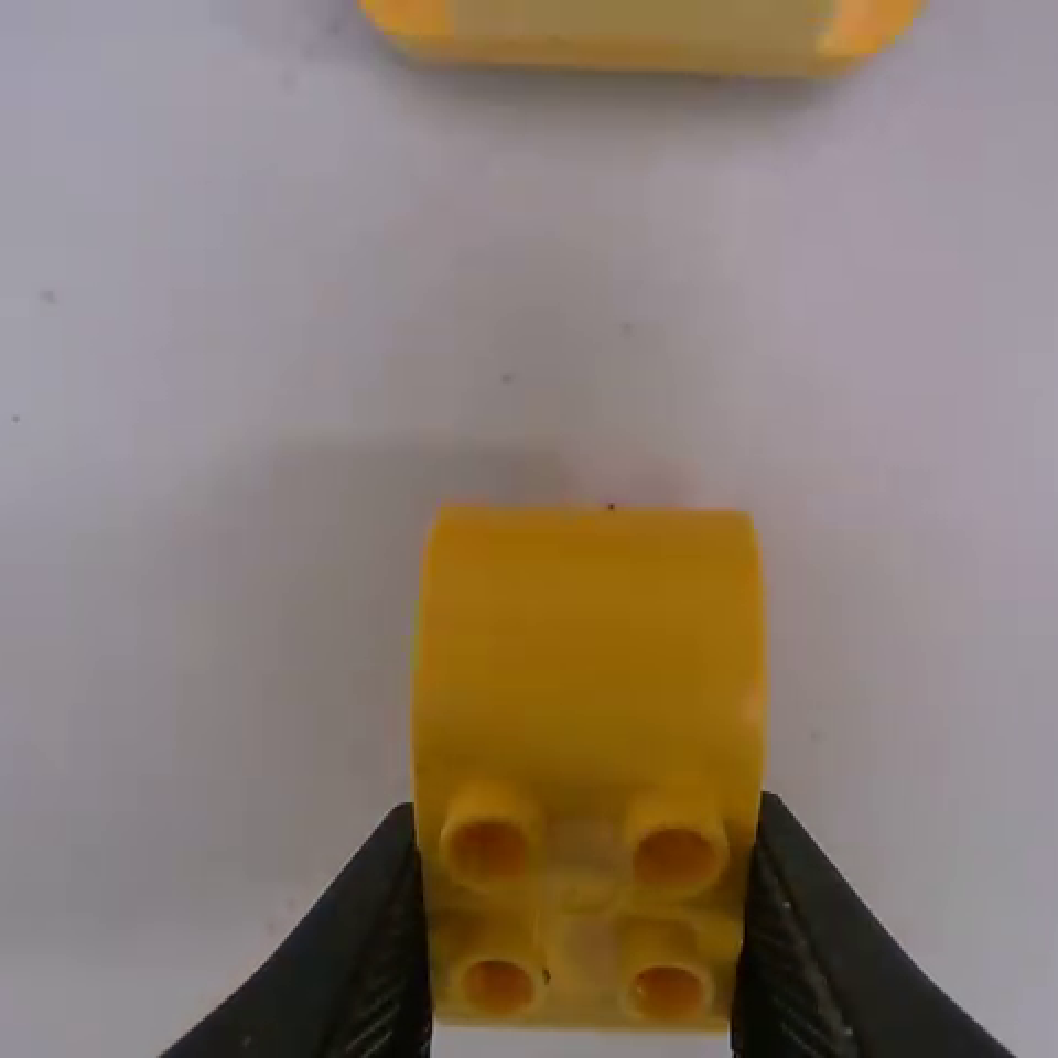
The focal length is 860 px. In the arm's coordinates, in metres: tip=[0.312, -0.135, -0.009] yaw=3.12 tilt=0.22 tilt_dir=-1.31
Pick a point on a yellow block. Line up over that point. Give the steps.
Yellow block: pixel (589, 640)
Where the gripper would land: (583, 849)
Offset right in the picture ≈ 0.001 m
Offset up in the picture ≈ 0.029 m
Picture right, in the arm's axes = (cos(yaw), sin(yaw)) = (cos(3.12), sin(3.12)) = (-1.000, 0.022)
Picture up, in the arm's axes = (-sin(yaw), cos(yaw)) = (-0.022, -1.000)
Move = offset right × picture right + offset up × picture up = 0.001 × (-1.000, 0.022) + 0.029 × (-0.022, -1.000) = (-0.002, -0.029) m
Goal = tip + move = (0.312, -0.135) + (-0.002, -0.029) = (0.310, -0.164) m
Distance to move = √((-0.002)² + (-0.029)²) = 0.029 m
Lined up before the move (within 0.02 m)? 0.029 ≥ 0.02, so no
